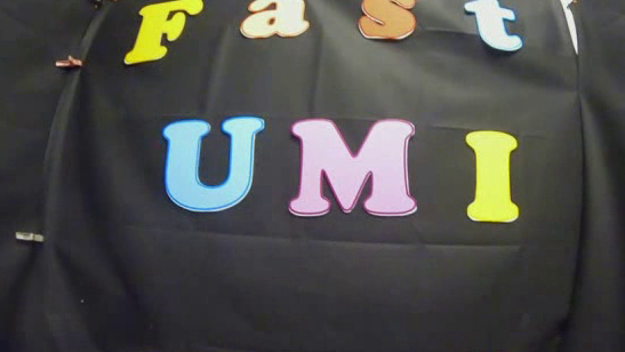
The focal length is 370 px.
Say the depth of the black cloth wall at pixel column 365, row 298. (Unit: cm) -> Somewhere near 92.8 cm.
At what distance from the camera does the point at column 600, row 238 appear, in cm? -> Maybe 85.4 cm.
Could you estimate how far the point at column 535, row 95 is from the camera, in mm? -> About 1075 mm from the camera.
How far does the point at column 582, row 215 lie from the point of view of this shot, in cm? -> Around 95.6 cm.
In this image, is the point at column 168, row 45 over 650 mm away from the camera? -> Yes
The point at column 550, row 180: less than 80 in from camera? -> Yes
